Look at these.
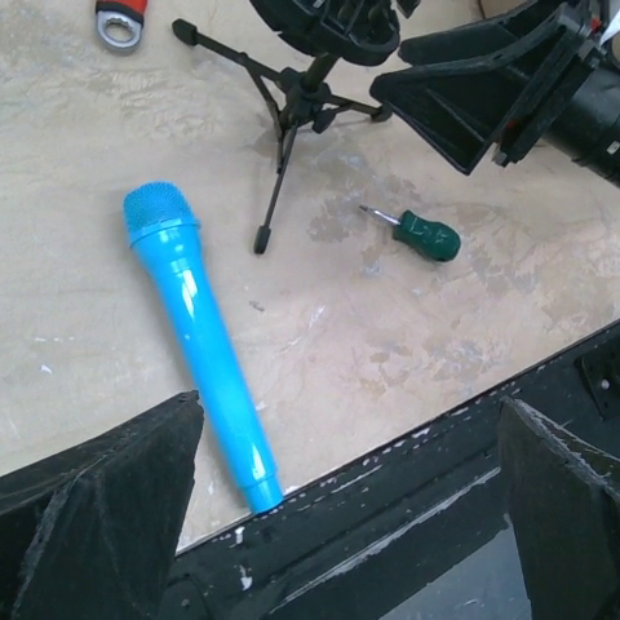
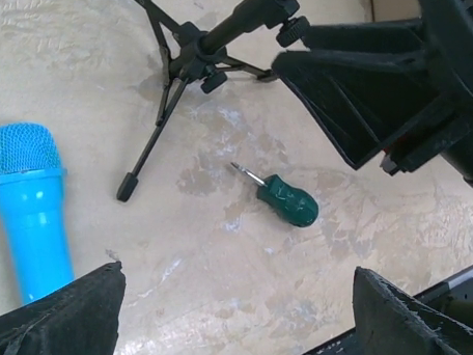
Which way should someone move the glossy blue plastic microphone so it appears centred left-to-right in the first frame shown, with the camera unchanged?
right
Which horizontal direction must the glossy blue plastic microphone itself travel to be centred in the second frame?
right
